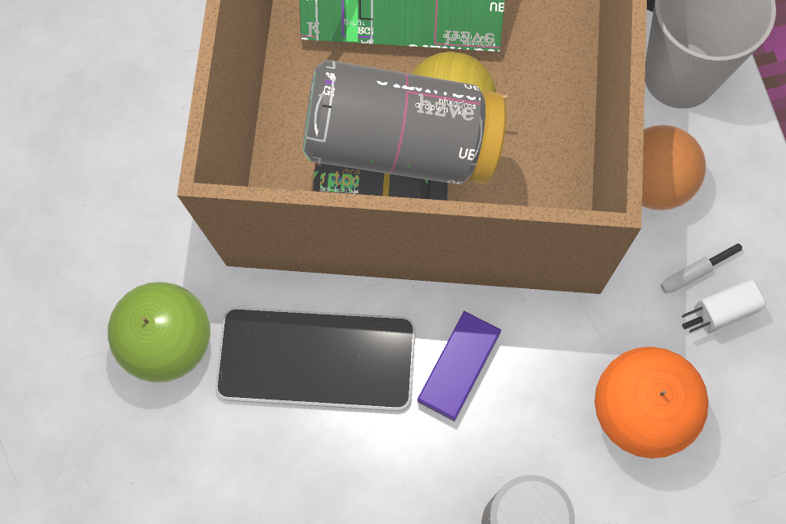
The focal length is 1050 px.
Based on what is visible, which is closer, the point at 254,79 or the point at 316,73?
the point at 316,73

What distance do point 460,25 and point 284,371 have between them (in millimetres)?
312

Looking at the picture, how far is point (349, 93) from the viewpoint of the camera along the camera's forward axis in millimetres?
703

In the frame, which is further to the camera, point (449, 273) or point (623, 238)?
point (449, 273)

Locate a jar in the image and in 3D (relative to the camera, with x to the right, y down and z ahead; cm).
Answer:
[403,124], at (0.7, -9.3, 70.8)

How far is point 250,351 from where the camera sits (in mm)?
817

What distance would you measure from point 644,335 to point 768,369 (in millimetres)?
97

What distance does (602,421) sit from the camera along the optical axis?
75.8 cm

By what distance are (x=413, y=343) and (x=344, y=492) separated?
12.5cm

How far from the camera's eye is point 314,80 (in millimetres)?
718

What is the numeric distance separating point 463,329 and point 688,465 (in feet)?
0.648

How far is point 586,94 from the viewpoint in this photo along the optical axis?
87.2 cm

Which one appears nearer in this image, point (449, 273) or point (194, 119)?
point (194, 119)

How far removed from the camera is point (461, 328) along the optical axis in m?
0.807

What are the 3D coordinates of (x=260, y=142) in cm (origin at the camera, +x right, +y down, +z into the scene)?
(-11.0, -10.0, 87.1)

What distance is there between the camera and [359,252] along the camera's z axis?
2.539 feet

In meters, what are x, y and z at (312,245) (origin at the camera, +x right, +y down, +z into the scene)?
(-0.059, -0.012, 0.766)

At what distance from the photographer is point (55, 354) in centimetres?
83.1

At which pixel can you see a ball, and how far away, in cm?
(670, 167), 78.6 cm
